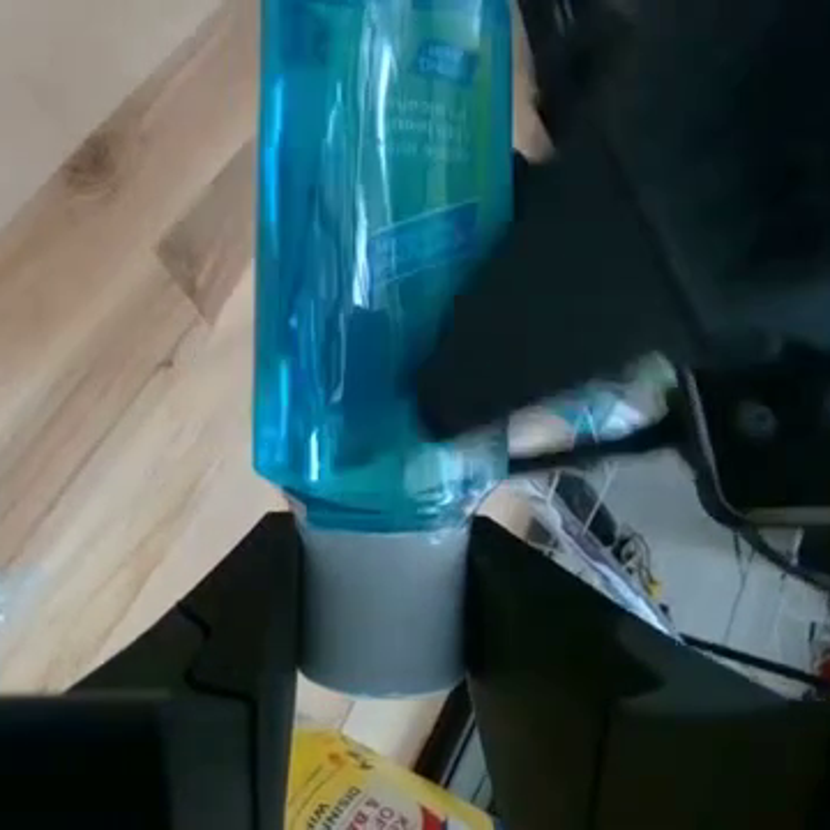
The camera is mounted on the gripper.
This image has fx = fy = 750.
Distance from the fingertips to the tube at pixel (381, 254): 4.3 cm.
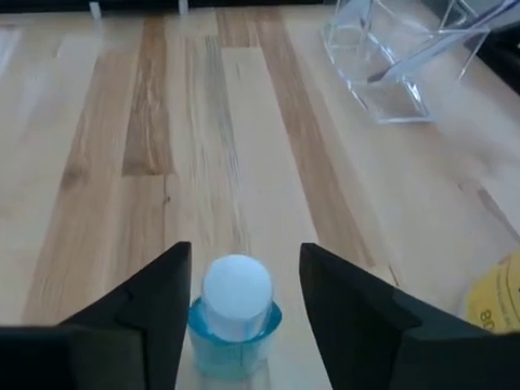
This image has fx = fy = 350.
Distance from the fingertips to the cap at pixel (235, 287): 1.1 cm.
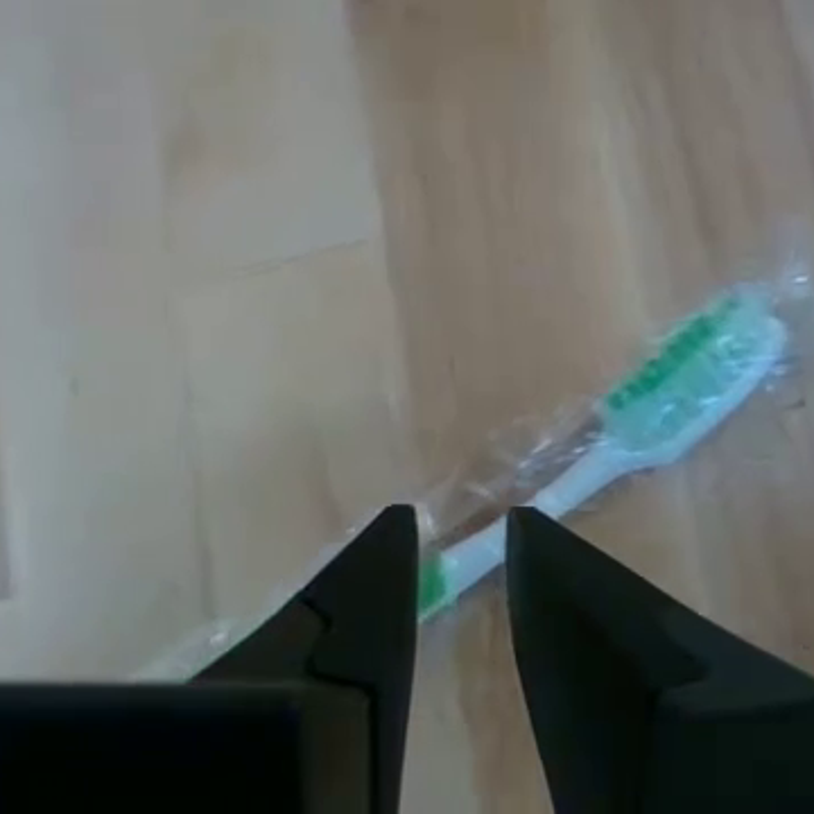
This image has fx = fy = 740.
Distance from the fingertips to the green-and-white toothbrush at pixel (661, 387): 4.2 cm.
